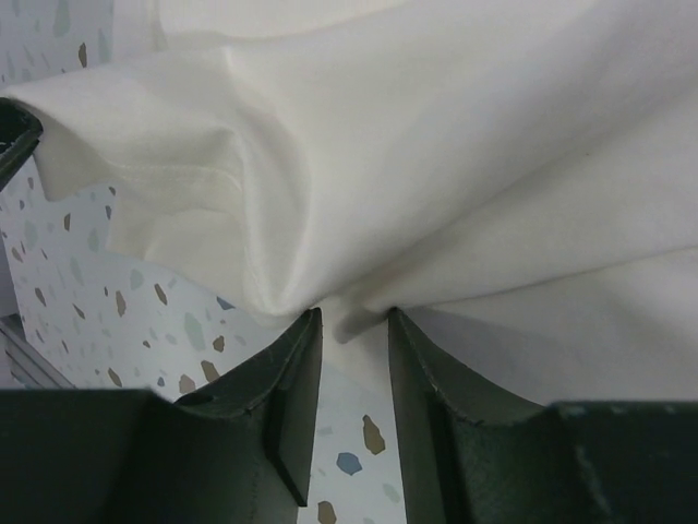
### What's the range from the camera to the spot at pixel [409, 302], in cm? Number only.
14.9

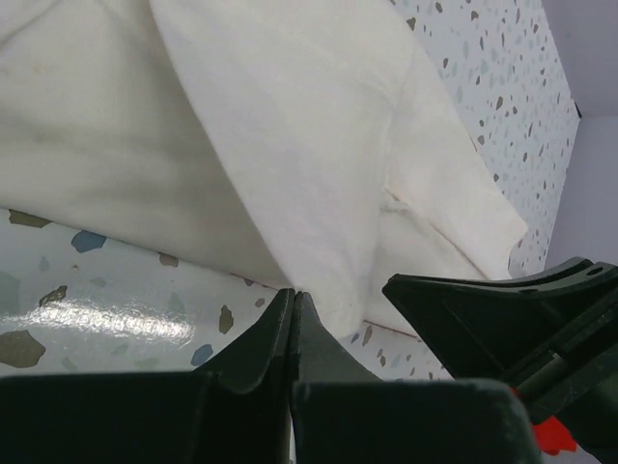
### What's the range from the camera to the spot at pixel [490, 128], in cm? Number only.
49.3

